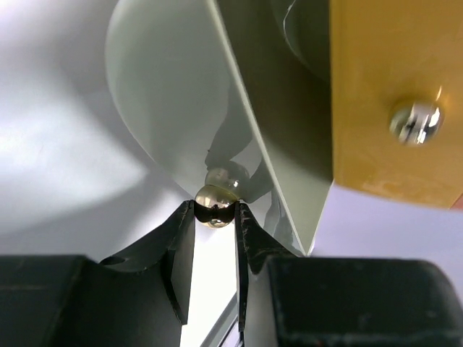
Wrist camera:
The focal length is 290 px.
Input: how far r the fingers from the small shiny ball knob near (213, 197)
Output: It measures 1.0cm.
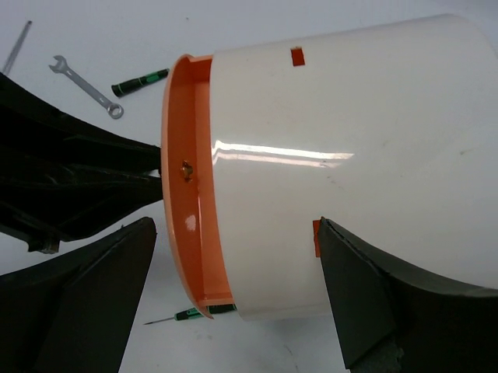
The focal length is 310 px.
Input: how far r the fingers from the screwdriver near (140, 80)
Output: It measures 42.5cm.
